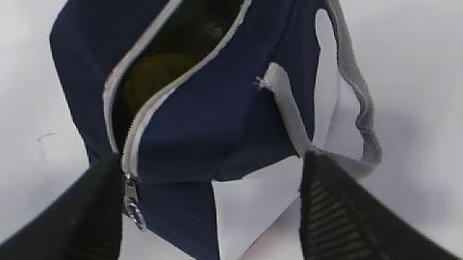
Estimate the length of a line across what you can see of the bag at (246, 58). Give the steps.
Real size ≈ 20.7 cm
Edge pixels: (90, 157), (338, 2)
Apparent size = √((338 − 90)² + (157 − 2)²) = 292 px
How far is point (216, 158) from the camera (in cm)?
24.8
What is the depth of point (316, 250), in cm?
10.6
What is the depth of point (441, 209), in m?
0.401
